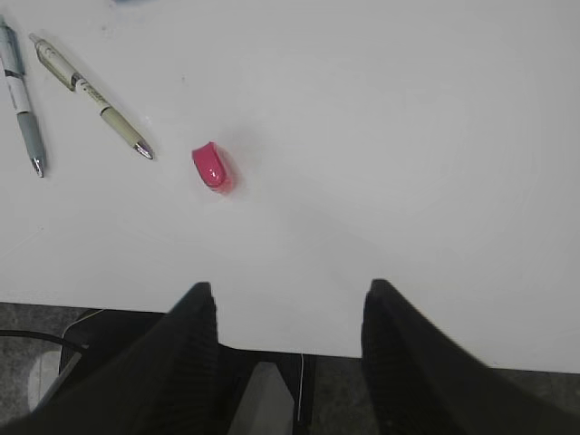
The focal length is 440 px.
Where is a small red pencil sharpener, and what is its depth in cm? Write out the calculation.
Pixel: (210, 160)
Edges: (200, 175), (227, 163)
Size in the image = √((227 - 200)² + (175 - 163)²) = 30 px
Real size ≈ 2.3 cm
Distance = focal length · real size / size in the image = 440 · 2.3 / 30 = 33.7 cm
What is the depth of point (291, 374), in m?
1.01
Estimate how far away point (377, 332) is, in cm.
10.4
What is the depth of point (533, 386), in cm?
111.6
